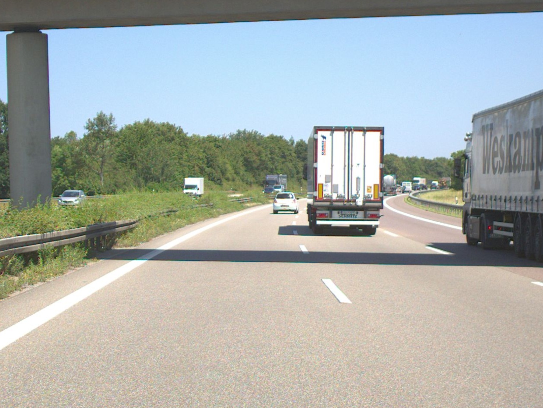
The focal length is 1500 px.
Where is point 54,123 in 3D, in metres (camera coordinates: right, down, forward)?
(-5.20, -1.92, 35.93)

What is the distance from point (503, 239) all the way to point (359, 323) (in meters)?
25.5

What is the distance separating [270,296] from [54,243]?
7060 millimetres

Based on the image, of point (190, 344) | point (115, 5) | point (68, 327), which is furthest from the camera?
point (115, 5)

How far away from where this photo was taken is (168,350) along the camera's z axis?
14.5m

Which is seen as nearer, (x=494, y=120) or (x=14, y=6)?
(x=14, y=6)

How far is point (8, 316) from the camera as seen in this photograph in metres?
18.3

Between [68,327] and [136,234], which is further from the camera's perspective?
[136,234]

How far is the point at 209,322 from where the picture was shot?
17608 mm

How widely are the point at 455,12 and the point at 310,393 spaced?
25283 mm

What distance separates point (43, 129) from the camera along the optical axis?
35847 millimetres

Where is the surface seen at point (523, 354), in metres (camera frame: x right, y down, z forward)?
(2.44, 1.44, 14.53)

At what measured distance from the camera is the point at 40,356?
45.6 feet

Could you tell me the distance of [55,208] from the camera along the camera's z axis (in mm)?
31069

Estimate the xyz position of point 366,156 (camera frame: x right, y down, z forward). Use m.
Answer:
(3.43, -1.72, 54.31)

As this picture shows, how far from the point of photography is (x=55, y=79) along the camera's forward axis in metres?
35.9

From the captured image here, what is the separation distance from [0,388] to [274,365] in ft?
8.92

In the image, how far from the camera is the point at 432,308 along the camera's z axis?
65.9ft

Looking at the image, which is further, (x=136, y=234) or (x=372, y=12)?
(x=136, y=234)

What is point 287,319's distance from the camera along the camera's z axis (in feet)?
59.3

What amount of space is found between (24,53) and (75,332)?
20.6 m

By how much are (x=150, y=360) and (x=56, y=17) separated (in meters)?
22.6

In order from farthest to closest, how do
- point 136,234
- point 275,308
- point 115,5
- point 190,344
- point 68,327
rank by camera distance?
point 136,234 → point 115,5 → point 275,308 → point 68,327 → point 190,344
